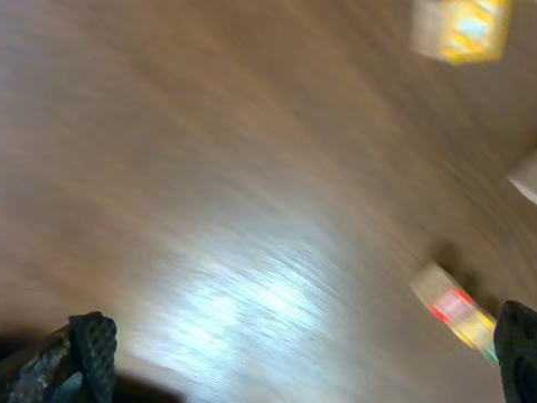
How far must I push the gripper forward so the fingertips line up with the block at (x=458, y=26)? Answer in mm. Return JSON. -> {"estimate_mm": 138}
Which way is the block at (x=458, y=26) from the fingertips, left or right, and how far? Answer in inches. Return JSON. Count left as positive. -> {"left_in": -3.4}
